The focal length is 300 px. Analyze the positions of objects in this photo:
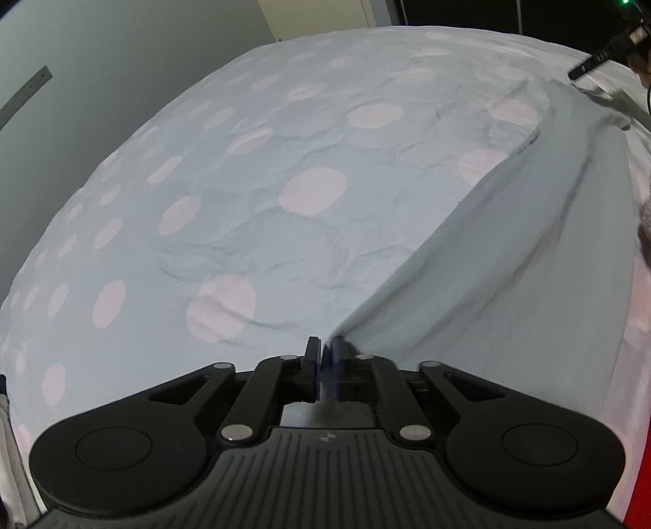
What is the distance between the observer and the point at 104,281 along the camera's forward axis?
0.327m

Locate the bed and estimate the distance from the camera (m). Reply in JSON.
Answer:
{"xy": [285, 228], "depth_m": 0.276}

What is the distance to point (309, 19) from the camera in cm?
155.4

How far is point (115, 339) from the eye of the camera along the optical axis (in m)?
0.260

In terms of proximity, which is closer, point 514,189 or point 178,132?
point 514,189

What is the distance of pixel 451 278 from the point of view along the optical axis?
7.85 inches

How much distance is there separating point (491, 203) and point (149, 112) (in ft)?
5.795

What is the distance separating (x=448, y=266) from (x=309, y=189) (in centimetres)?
16.0

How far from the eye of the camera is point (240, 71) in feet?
2.364

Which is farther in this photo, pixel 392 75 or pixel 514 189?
pixel 392 75

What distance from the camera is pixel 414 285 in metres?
0.203

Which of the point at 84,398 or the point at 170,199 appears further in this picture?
the point at 170,199

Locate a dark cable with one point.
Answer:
(649,101)

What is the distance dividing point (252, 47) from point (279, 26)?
0.949 feet

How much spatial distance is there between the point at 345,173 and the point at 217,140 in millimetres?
271

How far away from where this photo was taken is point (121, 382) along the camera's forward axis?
0.227 meters

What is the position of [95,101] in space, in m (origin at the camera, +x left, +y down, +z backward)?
(1.180, -0.857, -1.016)

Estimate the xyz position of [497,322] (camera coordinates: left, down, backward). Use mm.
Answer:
(-110, 35, -172)

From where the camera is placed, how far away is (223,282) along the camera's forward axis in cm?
26.0
